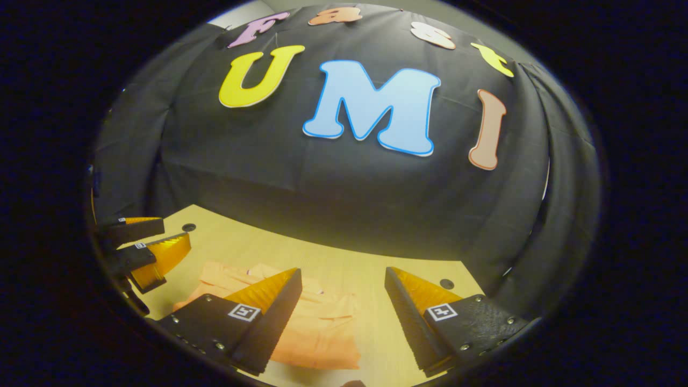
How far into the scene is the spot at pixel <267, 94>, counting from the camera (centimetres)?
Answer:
38.4 cm
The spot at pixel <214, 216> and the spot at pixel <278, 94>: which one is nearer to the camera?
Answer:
The spot at pixel <278, 94>
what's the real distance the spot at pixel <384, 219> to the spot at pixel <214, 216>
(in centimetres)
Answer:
59.1 cm
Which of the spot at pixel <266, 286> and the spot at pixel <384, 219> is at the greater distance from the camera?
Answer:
The spot at pixel <384, 219>
